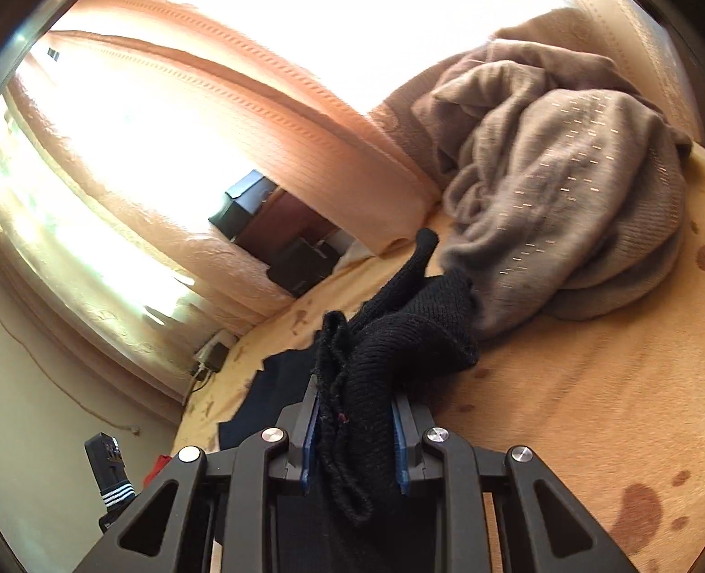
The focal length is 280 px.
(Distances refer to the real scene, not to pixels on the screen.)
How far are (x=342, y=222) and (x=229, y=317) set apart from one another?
0.37 metres

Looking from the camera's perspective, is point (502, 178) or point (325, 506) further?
point (502, 178)

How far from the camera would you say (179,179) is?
37.0cm

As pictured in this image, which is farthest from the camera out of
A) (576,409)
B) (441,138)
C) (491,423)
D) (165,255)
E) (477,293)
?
(165,255)

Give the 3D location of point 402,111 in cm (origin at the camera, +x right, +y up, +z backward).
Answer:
(5.6, 20.4, -27.4)

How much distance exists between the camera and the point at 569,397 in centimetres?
11.3

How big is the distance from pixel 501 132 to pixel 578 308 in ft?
0.45

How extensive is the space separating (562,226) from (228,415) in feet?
1.72

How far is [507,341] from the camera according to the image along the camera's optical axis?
164mm

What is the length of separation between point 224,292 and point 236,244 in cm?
9.5

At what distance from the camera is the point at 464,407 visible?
0.16 metres

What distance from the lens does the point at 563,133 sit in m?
0.11

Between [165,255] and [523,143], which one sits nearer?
[523,143]

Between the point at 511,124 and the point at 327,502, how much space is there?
0.791 ft

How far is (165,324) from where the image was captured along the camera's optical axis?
67.1 cm

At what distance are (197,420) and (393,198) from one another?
25.30 inches

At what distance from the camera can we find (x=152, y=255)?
412 millimetres

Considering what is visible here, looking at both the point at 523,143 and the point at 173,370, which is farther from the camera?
the point at 173,370

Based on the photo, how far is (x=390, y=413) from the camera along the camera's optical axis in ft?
0.28

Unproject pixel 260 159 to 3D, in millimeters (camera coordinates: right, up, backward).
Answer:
(-107, 149, -287)

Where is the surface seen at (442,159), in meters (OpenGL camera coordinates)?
(0.104, 0.150, -0.290)

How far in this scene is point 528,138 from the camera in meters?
0.14

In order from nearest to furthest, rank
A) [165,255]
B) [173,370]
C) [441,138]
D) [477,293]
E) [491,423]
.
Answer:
[491,423] → [477,293] → [441,138] → [165,255] → [173,370]
